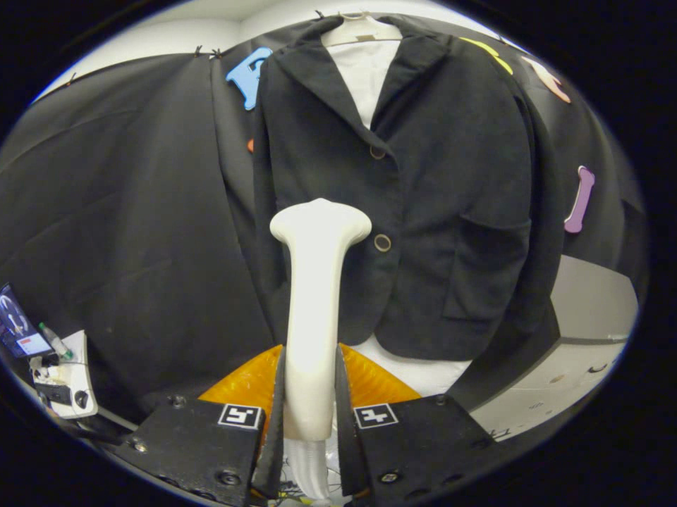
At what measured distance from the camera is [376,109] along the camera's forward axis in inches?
8.76

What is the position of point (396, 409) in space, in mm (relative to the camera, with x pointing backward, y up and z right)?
(-65, -68, 25)

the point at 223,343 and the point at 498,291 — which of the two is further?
the point at 223,343

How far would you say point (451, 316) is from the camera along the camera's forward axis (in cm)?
26.5

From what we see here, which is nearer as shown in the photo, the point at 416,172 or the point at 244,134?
the point at 416,172

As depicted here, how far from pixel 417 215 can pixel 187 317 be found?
0.98m

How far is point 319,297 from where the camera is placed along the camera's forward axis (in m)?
0.14

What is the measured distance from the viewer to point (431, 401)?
67 mm

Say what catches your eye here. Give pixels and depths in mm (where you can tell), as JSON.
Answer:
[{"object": "pale hanger", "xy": [360, 28]}, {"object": "white shirt", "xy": [365, 70]}, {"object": "small screen", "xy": [15, 320]}, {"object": "black jacket", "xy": [398, 197], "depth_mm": 255}]

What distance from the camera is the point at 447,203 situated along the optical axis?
0.23 m

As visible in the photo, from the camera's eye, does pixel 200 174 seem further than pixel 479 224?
Yes

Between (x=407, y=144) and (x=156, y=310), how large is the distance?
39.87 inches

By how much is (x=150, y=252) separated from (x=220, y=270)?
32.7 centimetres

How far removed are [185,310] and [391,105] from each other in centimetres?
102.8

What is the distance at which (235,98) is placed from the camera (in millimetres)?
694

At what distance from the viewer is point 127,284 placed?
1.824 feet

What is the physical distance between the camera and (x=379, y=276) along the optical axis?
28.7 cm

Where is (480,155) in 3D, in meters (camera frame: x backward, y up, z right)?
(-0.195, 0.126, 0.166)
